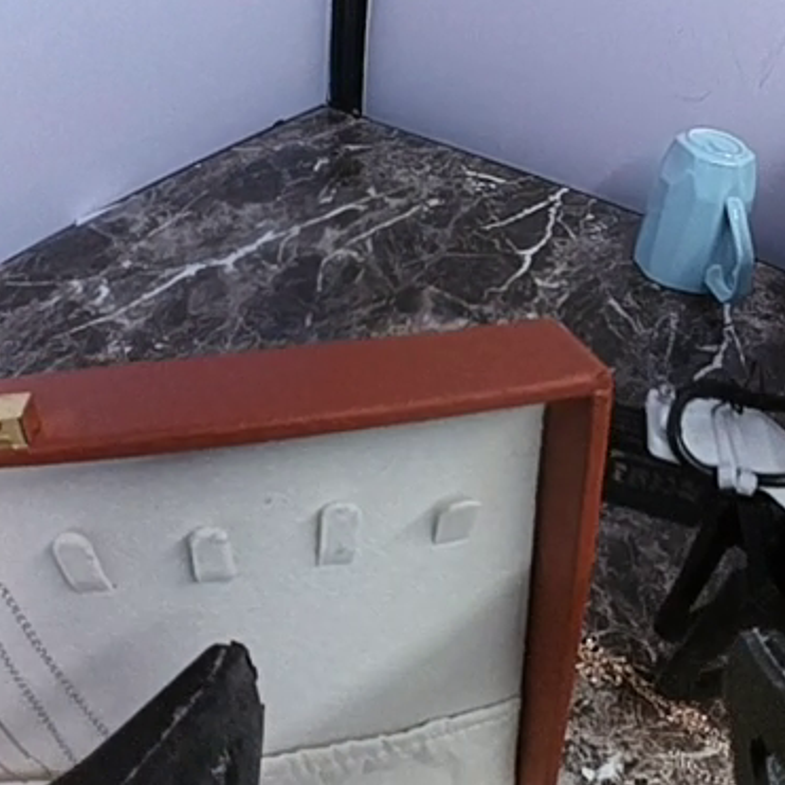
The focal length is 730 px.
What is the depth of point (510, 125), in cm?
76.0
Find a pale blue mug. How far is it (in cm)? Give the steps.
Position in the image: (697, 250)
Endpoints: (686, 290), (729, 135)
Size in the image = sqrt((729 - 686)^2 + (290 - 135)^2) = 161 px
True size ≈ 12.3 cm
Depth = focal length * true size / size in the image = 730 * 12.3 / 161 = 55.8 cm
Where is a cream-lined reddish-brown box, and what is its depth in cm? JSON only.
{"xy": [367, 510], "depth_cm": 14.0}
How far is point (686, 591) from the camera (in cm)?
28.7
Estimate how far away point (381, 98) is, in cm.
83.6
